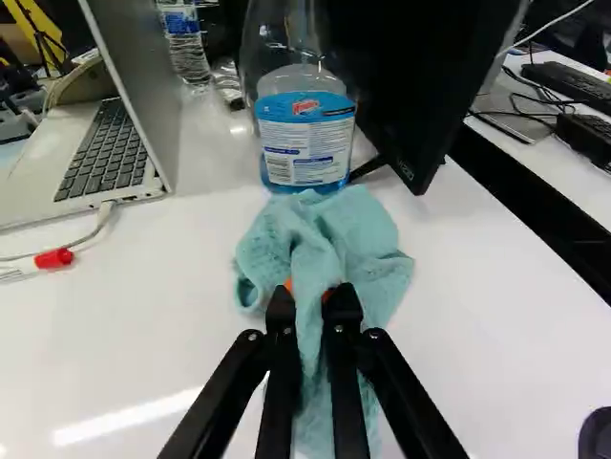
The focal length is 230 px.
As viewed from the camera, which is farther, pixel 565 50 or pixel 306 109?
pixel 565 50

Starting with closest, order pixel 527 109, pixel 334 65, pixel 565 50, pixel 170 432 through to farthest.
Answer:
1. pixel 170 432
2. pixel 334 65
3. pixel 527 109
4. pixel 565 50

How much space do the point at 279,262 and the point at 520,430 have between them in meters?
0.207

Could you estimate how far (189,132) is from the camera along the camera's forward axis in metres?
0.374

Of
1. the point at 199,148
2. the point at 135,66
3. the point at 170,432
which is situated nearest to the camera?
the point at 170,432

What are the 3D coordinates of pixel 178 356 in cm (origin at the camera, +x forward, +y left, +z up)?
(17.8, 10.7, -9.2)

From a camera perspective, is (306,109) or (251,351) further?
(306,109)

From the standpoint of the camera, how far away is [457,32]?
0.486 ft

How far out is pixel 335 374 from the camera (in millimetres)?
104

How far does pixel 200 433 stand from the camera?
8.2 centimetres

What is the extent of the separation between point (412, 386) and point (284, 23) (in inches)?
9.48

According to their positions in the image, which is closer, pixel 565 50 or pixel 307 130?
pixel 307 130

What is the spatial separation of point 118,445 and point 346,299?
180 mm

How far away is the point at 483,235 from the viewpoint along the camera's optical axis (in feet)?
0.834

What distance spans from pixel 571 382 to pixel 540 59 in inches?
33.91

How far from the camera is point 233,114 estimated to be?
1.343 ft

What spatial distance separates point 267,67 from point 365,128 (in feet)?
0.487

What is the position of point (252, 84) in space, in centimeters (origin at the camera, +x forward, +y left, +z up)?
(19.6, 5.3, 13.3)

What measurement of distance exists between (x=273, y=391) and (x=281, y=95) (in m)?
0.211

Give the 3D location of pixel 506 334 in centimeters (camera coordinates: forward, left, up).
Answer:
(19.2, -16.4, -8.1)

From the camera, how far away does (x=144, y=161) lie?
1.003 feet

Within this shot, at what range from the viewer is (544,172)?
312 mm

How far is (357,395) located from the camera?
0.095m
